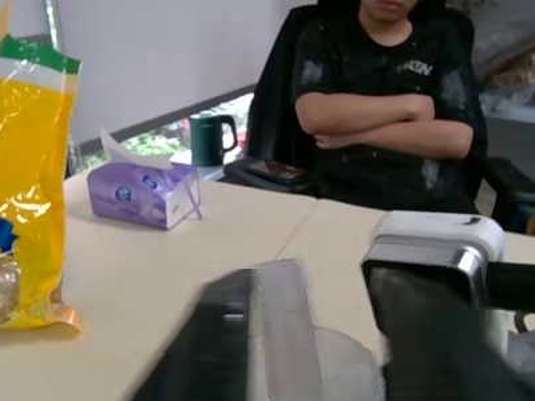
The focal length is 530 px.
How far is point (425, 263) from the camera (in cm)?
17.8
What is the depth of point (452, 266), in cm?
17.3
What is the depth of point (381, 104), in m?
1.13
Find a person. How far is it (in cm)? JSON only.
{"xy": [391, 71], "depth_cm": 116.9}
